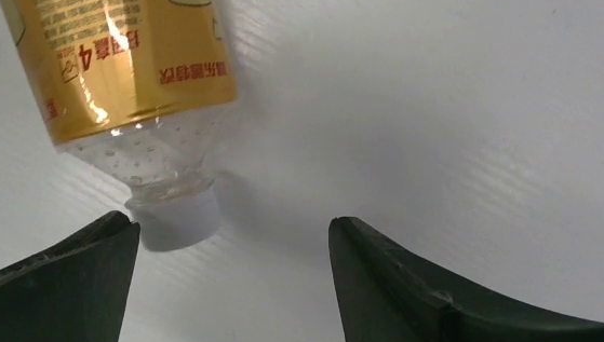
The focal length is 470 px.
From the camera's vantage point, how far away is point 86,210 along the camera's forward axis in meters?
0.192

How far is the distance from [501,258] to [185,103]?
5.96 inches

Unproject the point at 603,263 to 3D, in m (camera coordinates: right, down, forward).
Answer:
(0.125, 0.039, 0.213)

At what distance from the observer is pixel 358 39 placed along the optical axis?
18.6cm

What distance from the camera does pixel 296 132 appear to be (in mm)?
192

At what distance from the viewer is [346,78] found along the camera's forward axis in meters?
0.189

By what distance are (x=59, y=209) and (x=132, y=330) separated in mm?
64

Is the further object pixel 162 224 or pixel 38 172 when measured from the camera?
pixel 38 172

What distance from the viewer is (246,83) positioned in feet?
0.612

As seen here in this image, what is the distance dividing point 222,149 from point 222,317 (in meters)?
0.076

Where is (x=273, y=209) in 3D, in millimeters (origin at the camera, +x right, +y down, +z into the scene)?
(-12, 16, 198)

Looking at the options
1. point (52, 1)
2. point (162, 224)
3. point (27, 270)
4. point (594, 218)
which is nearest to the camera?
point (27, 270)

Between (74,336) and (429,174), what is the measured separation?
15.1 cm

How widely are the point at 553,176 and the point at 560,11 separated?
65mm

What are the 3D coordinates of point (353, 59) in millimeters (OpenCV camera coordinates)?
(20, -44, 188)

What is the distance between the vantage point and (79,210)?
0.192 m

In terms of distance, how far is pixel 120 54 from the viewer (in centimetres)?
12.0

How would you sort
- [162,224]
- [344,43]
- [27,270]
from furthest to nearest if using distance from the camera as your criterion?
1. [344,43]
2. [162,224]
3. [27,270]

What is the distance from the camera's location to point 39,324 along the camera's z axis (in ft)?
0.239

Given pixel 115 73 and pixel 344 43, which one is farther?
pixel 344 43

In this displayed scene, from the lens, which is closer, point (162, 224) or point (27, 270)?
point (27, 270)

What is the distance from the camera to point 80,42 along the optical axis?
0.119 meters

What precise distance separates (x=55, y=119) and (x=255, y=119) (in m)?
0.083
